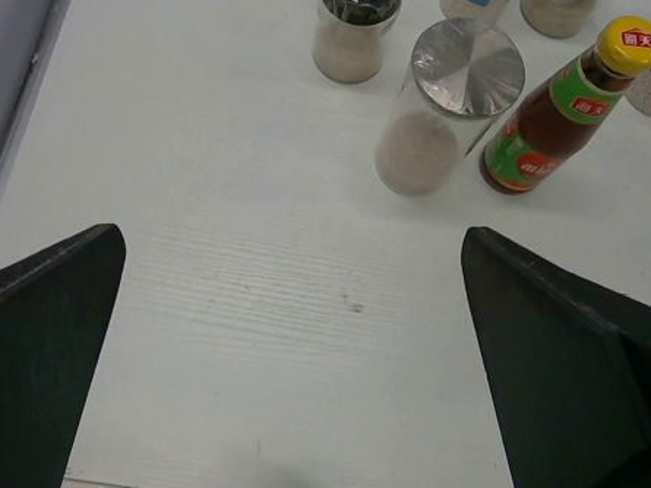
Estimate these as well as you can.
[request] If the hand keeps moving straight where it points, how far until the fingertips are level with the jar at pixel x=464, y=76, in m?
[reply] The jar at pixel x=464, y=76: 0.170 m.
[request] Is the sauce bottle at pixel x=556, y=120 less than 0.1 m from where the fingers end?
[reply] No
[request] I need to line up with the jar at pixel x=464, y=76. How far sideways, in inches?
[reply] Close to 3.6 in to the right.
